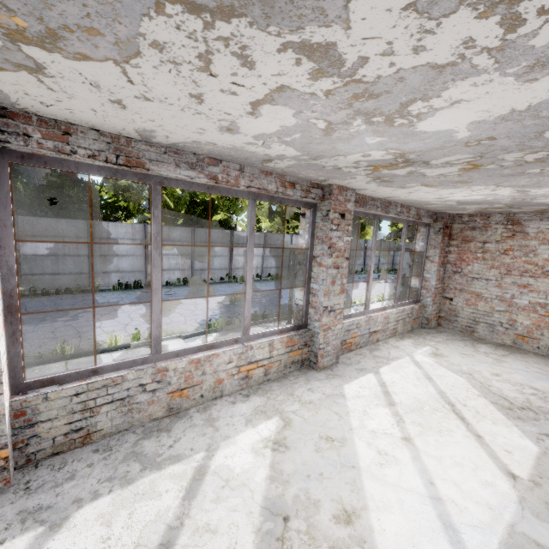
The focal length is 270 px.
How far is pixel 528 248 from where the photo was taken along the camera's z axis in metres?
6.39

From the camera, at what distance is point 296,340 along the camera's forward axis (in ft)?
15.3

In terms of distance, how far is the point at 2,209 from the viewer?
2.34 m

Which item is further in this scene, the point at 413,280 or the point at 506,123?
the point at 413,280

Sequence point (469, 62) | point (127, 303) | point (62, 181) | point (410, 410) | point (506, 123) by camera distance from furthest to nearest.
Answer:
point (62, 181) > point (127, 303) > point (410, 410) > point (506, 123) > point (469, 62)

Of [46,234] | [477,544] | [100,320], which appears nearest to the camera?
[477,544]

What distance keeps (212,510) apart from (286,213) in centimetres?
2339

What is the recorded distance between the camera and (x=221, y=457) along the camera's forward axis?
2.86m

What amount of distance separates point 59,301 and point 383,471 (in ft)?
47.8

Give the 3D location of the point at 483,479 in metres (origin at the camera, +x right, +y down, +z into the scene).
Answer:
(2.12, 2.08, 2.79)

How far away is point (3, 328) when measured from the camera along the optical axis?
2418mm

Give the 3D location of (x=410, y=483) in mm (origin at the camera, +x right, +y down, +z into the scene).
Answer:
(1329, 2042, 2684)

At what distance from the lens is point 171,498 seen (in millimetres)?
2387

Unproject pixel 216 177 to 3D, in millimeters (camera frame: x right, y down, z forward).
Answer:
(-711, -1196, 3371)

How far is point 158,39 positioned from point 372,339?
6.23m

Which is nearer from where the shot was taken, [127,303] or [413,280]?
[413,280]

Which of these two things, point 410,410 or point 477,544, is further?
point 410,410

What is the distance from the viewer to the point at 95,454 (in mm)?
2805

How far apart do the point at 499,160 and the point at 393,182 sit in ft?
4.58

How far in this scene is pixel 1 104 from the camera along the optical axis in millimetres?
2146

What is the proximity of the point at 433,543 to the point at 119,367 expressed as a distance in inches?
131

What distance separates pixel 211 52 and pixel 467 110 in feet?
5.39

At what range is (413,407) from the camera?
3.93 m
